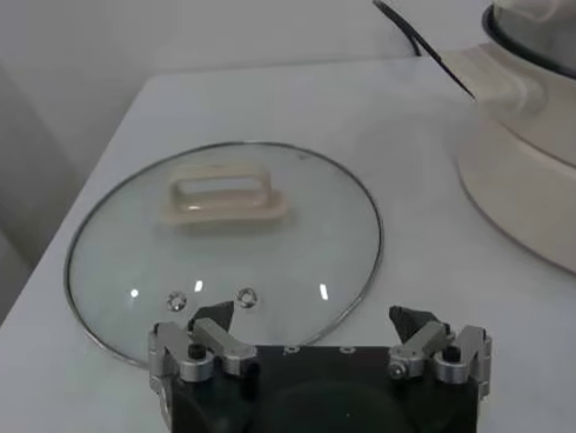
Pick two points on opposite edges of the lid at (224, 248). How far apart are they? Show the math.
Real span ~ 26.8 cm
Endpoints: (66, 270), (381, 227)
Span in the image = sqrt((381 - 66)**2 + (270 - 227)**2) = 318 px
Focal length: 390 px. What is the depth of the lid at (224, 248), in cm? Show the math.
Depth = focal length * real span / span in the image = 390 * 26.8 / 318 = 32.9 cm
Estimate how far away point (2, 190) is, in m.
0.732
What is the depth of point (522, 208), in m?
0.297
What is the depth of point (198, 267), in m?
0.313
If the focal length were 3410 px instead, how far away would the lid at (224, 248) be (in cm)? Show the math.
Depth = focal length * real span / span in the image = 3410 * 26.8 / 318 = 287.4 cm
